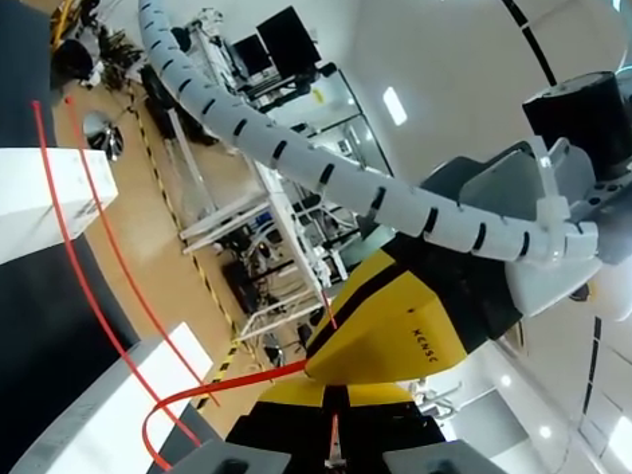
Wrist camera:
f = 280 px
Quick one: depth of the surface at (423, 214)?
=> about 6 cm
How far away does the surface at (519, 407) sit from the point where this was shot?
=> about 322 cm
Please estimate how far the surface at (364, 59) lies from the surface at (472, 408).
=> about 697 cm
